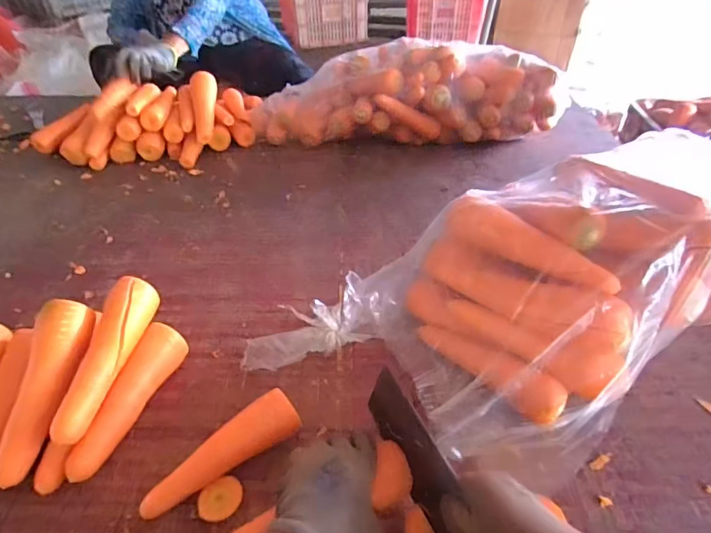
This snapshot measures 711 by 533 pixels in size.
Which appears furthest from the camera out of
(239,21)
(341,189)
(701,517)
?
(239,21)

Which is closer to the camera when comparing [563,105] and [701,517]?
[701,517]

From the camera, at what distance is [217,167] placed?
0.971m

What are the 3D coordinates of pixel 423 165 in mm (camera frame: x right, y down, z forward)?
(144, -214, 950)

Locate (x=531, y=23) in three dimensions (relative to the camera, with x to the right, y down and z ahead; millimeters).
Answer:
(783, -1084, 1997)

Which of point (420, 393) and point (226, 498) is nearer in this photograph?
point (226, 498)

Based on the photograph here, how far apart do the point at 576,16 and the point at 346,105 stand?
152.4cm

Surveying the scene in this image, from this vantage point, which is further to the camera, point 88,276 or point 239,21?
point 239,21

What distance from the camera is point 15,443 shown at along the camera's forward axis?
0.460 m

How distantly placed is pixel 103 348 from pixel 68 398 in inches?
2.42

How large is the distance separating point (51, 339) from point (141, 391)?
0.113 m

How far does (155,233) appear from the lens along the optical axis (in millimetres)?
786

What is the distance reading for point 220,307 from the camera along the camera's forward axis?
0.654m

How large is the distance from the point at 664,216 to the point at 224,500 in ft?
1.777

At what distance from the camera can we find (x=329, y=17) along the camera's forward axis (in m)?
1.874

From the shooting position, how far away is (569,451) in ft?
1.506

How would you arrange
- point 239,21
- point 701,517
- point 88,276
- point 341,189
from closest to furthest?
point 701,517, point 88,276, point 341,189, point 239,21

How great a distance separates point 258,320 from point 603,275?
1.438 feet

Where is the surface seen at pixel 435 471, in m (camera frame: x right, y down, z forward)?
(0.071, 0.183, 0.399)

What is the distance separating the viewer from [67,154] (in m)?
0.937

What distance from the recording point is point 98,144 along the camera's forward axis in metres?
0.945

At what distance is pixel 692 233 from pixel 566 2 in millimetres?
1917

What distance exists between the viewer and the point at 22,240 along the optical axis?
0.770m
